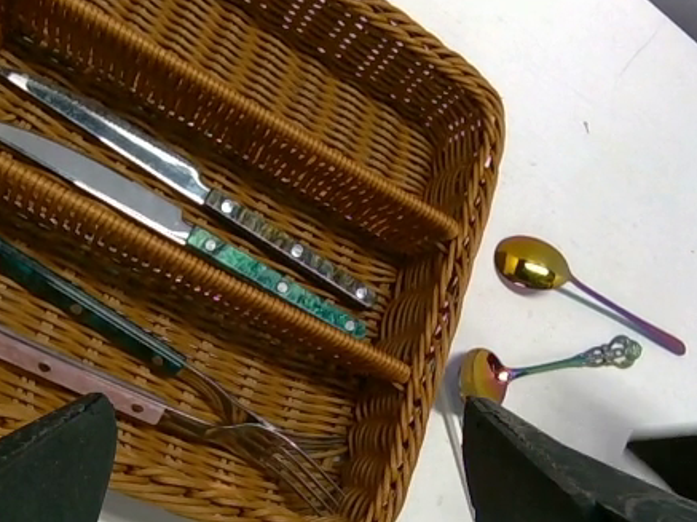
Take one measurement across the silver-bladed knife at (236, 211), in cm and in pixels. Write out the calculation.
Actual size ≈ 22.1 cm
Endpoints: (25, 74), (373, 300)
Apparent size = √((373 − 25)² + (300 − 74)²) = 415 px
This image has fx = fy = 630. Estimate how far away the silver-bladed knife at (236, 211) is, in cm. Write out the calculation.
Depth = focal length × actual size / apparent size = 630 × 22.1 / 415 = 33.5 cm
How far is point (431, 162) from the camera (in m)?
0.414
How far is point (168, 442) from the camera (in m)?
0.320
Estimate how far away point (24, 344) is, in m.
0.285
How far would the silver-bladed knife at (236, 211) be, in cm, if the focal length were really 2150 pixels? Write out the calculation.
Depth = focal length × actual size / apparent size = 2150 × 22.1 / 415 = 114.5 cm
